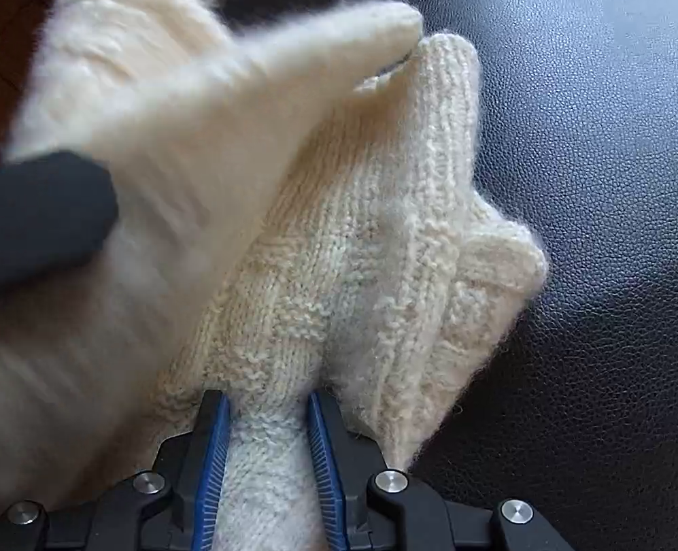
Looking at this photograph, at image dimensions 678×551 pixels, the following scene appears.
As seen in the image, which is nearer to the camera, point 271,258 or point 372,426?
point 372,426

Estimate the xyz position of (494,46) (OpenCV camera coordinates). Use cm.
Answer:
(9.1, -12.5, 19.5)

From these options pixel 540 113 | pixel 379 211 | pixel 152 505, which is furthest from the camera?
pixel 540 113

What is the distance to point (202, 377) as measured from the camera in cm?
10.9

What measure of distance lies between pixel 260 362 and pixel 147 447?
0.137 ft

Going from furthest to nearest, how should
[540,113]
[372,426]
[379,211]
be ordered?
[540,113], [379,211], [372,426]

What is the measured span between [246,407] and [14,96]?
60.74 inches

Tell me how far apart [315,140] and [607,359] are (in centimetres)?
12.2

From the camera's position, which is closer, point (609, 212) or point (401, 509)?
point (401, 509)

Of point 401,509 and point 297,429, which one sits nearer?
point 401,509

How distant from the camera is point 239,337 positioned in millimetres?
112

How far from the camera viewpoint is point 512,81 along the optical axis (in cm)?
18.0

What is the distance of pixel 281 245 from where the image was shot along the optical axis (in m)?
0.121

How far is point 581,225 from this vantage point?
5.55 inches

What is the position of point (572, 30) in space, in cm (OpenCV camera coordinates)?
(13.9, -13.5, 17.9)

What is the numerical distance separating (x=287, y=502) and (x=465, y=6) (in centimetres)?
27.7

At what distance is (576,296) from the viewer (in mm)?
132

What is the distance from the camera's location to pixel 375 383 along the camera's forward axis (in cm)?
10.0

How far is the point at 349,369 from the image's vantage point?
4.19 inches

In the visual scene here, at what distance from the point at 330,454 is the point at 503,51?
8.38 inches

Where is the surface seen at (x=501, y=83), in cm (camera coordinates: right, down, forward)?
(8.5, -9.5, 18.3)

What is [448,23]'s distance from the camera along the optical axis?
217mm

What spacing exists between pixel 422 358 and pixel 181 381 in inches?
2.59
